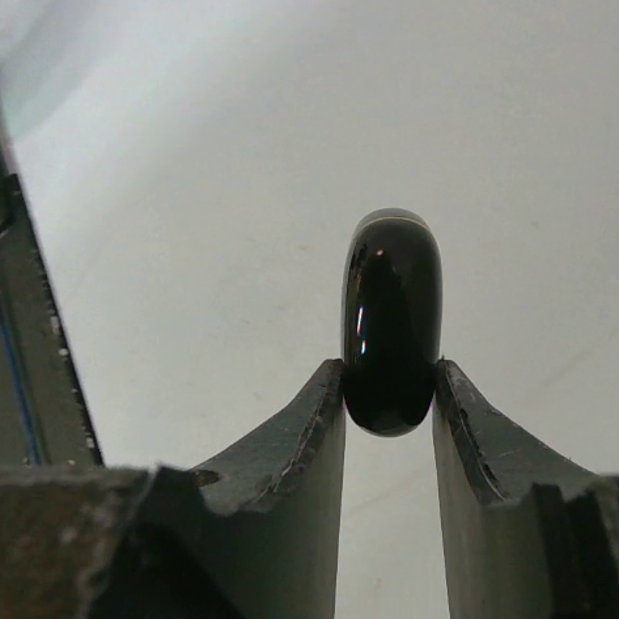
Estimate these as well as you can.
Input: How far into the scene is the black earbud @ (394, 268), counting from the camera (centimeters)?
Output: The distance between the lens and the black earbud @ (394, 268) is 12 cm.
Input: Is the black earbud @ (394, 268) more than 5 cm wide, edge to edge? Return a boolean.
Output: false
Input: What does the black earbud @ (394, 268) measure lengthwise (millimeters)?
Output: Physically, the black earbud @ (394, 268) is about 52 mm in length.
